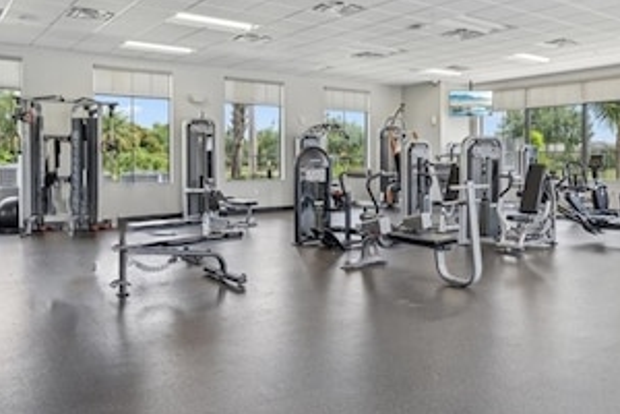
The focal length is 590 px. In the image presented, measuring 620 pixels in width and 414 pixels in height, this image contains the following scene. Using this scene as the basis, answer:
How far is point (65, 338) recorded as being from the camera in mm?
3931

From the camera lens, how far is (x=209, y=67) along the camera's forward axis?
38.1ft

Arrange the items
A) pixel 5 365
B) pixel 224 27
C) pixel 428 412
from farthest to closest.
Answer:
pixel 224 27 → pixel 5 365 → pixel 428 412

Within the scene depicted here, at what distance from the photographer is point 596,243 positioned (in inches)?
286

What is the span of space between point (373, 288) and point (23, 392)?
2778 millimetres

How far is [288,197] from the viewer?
513 inches

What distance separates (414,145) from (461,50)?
3143 mm

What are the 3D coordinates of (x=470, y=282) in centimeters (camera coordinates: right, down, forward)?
(138, 63, 492)

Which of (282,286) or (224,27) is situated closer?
(282,286)

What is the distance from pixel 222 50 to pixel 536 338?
7.87 m

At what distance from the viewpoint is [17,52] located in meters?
10.1

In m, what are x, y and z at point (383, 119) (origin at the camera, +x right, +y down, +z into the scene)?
(1.88, -2.19, 14.34)

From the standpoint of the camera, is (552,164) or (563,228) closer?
(563,228)

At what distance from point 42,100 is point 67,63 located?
106 cm

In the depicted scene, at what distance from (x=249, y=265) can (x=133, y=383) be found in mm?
3240

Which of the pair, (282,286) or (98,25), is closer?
(282,286)

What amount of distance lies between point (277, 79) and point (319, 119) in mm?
1325

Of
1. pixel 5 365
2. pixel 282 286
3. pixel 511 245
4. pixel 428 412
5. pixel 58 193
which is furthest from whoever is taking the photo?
pixel 58 193

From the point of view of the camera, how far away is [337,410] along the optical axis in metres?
2.65

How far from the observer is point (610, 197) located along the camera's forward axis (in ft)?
35.5

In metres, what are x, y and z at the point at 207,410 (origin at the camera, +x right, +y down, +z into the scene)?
(-0.42, 0.88, 2.75)

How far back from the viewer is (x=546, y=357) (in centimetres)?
317

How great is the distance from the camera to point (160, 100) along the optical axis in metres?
11.5
